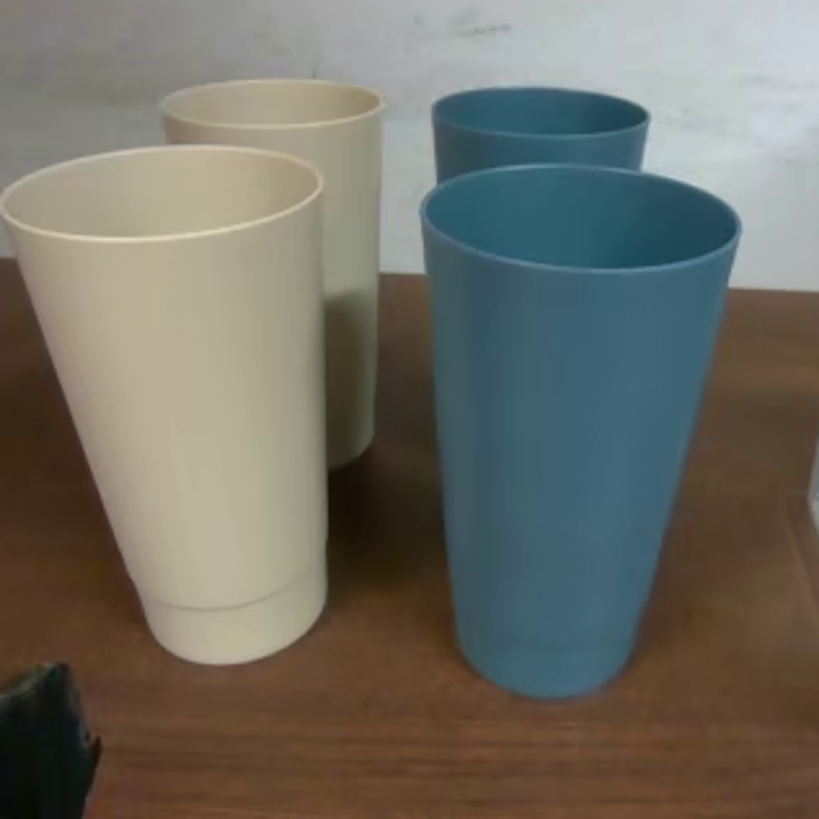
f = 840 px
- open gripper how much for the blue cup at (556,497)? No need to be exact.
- roughly 7cm
